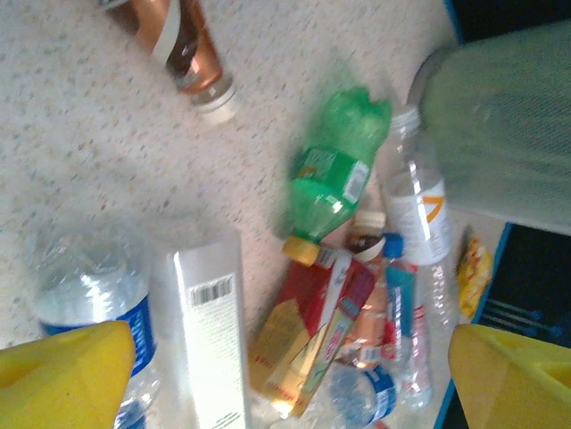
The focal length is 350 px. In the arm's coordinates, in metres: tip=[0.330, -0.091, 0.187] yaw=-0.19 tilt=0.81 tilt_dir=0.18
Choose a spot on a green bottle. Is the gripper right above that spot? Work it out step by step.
Green bottle: pixel (335, 174)
Where the gripper would land: (123, 242)
Gap right in the picture ≈ 0.163 m
Gap up in the picture ≈ 0.026 m
Picture right, in the arm's axes = (cos(yaw), sin(yaw)) = (cos(-0.19), sin(-0.19)) = (0.982, -0.189)
Picture up, in the arm's axes = (-sin(yaw), cos(yaw)) = (0.189, 0.982)
Move = gap right * picture right + gap up * picture up = 0.163 * (0.982, -0.189) + 0.026 * (0.189, 0.982) = (0.165, -0.005) m
New position = tip + move = (0.330, -0.091) + (0.165, -0.005) = (0.495, -0.096) m
Distance to move = sqrt(0.165^2 + (-0.005)^2) = 0.165 m
Lined up (within 0.02 m)? 0.165 >= 0.02, so no
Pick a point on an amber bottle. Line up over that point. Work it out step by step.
Amber bottle: pixel (183, 45)
Where the gripper would land: (123, 242)
Gap right in the picture ≈ 0.043 m
Gap up in the picture ≈ 0.107 m
Picture right, in the arm's axes = (cos(yaw), sin(yaw)) = (cos(-0.19), sin(-0.19)) = (0.982, -0.189)
Picture up, in the arm's axes = (-sin(yaw), cos(yaw)) = (0.189, 0.982)
Move = gap right * picture right + gap up * picture up = 0.043 * (0.982, -0.189) + 0.107 * (0.189, 0.982) = (0.062, 0.097) m
New position = tip + move = (0.330, -0.091) + (0.062, 0.097) = (0.392, 0.006) m
Distance to move = sqrt(0.062^2 + 0.097^2) = 0.115 m
Already lined up (within 0.02 m)? 0.115 >= 0.02, so no
